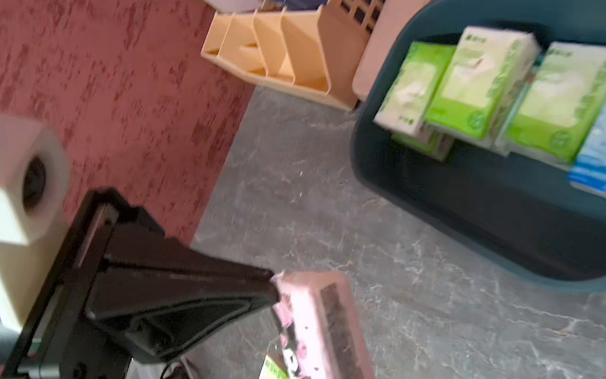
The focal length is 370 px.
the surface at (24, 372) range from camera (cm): 15.6
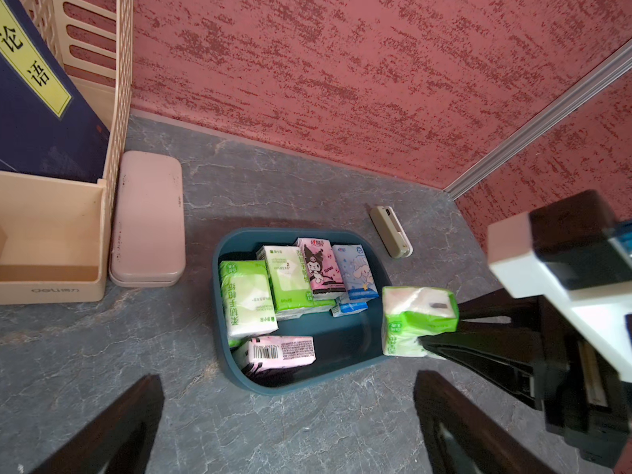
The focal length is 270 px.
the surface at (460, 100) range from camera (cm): 59.8
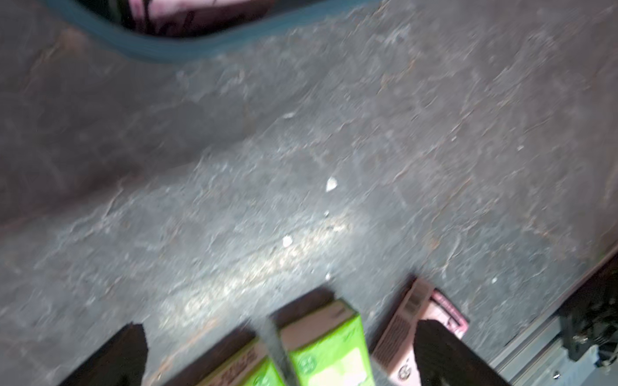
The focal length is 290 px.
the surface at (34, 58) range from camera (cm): 12.4
